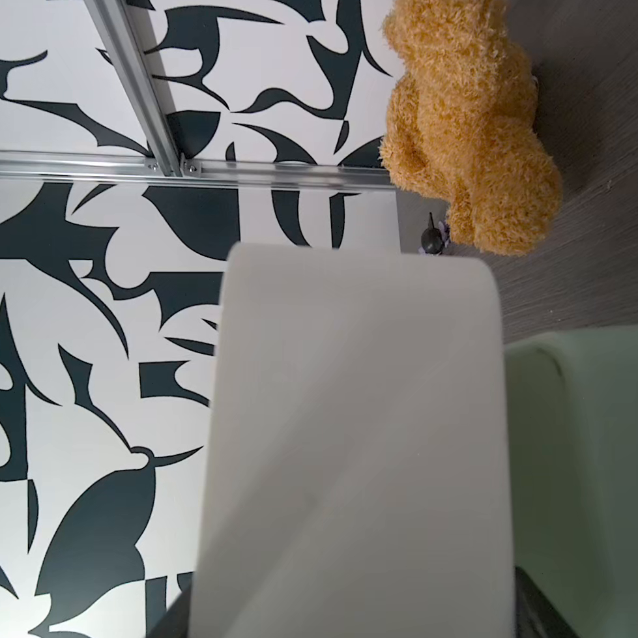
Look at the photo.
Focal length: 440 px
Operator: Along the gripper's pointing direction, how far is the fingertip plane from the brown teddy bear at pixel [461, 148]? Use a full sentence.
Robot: Depth-wise, along the approach, the brown teddy bear at pixel [461, 148] lies in front of the fingers by 37.2 cm.
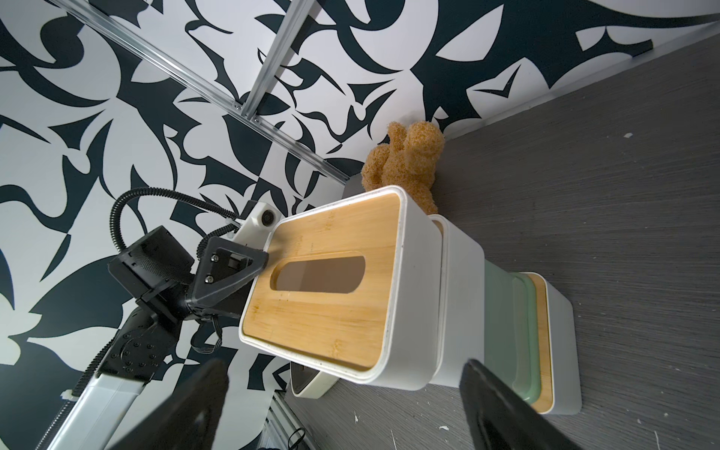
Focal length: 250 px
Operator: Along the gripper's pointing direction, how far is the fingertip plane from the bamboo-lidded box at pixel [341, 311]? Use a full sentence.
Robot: Depth-wise, along the approach, the bamboo-lidded box at pixel [341, 311] lies in front of the fingers by 7.2 cm.
